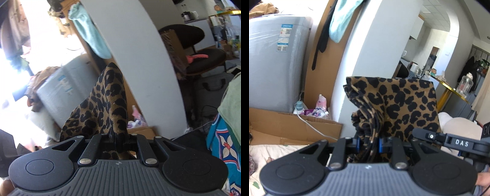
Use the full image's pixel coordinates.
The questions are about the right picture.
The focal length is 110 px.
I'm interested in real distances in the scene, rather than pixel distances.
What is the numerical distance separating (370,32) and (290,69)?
44.3 cm

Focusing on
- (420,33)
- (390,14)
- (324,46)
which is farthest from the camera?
(420,33)

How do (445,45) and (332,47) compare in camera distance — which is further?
(445,45)

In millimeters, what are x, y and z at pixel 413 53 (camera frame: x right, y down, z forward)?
(1312, -1539, 2784)

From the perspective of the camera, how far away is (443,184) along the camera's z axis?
37 millimetres

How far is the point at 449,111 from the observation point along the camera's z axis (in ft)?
6.39

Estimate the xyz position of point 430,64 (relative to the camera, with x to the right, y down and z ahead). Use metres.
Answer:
(1.664, -1.132, 2.492)

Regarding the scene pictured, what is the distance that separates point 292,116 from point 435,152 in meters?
0.68

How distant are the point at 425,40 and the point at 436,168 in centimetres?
349.6

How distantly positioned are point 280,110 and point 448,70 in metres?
2.32

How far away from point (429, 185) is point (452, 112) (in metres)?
2.57

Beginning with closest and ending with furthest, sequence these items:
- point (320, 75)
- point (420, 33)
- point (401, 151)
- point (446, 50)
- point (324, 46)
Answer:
point (401, 151), point (324, 46), point (320, 75), point (446, 50), point (420, 33)

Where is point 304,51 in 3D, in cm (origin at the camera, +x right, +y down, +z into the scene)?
(-45.7, -39.4, 62.8)

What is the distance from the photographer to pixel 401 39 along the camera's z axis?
460 mm

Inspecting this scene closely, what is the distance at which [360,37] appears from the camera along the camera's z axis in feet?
1.55

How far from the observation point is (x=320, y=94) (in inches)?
32.24

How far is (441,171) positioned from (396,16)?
57.3 cm

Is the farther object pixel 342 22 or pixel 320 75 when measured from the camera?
pixel 320 75

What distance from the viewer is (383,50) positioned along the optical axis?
48.4 centimetres

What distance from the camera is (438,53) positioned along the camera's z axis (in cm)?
220.6

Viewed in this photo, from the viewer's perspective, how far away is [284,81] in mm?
475

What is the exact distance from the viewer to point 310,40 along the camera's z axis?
648mm

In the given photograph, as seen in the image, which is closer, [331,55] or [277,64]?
[277,64]
